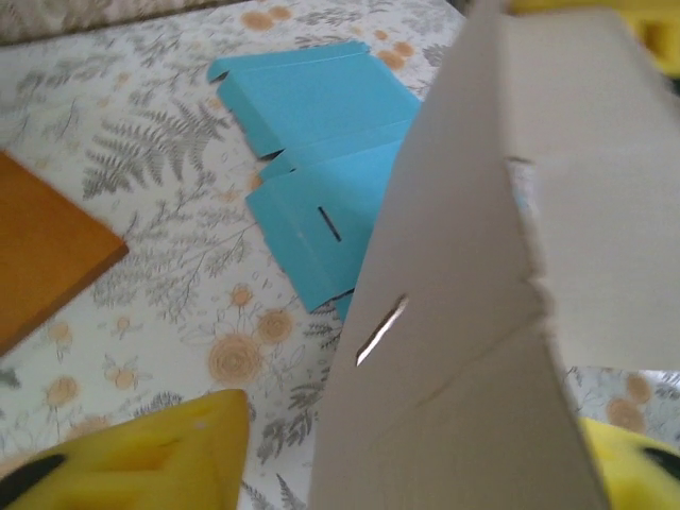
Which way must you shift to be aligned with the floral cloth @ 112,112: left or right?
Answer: left
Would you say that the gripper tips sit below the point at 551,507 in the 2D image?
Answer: no
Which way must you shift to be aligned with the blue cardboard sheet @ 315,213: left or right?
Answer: left
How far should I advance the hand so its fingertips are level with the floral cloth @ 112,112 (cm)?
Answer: approximately 35.5 centimetres
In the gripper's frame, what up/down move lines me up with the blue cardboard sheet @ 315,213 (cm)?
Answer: 5.9 centimetres down
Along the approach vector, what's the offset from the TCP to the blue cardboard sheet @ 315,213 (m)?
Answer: approximately 0.291 metres
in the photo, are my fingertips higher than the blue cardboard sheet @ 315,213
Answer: no
